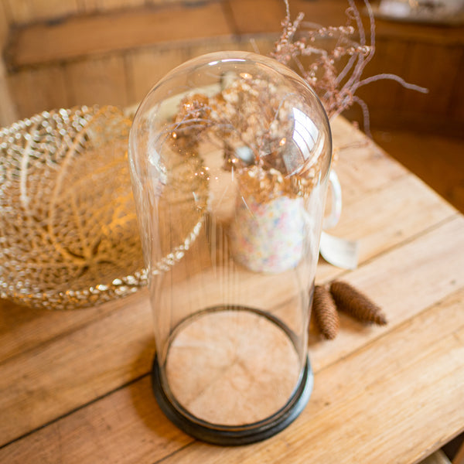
Estimate the camera's range to the circular base rim.
Options: 72.4 cm | 18.7 cm | 36.8 cm
72.4 cm
Looking at the picture, what's the actual width of the brown elongated cone @ (356, 303)?
Options: 2.5 cm | 0.5 cm | 1.5 cm | 0.9 cm
2.5 cm
How wide should I open the fingers to get around the glass jar?
Options: 16.8 cm | 34.7 cm
16.8 cm
Report the depth value at the glass jar.
Options: 74.8 cm | 190.7 cm | 119.4 cm | 304.6 cm
74.8 cm
Estimate the camera's range to the dried flower arrangement @ (249, 132).
Options: 143.9 cm | 72.2 cm | 287.1 cm
72.2 cm
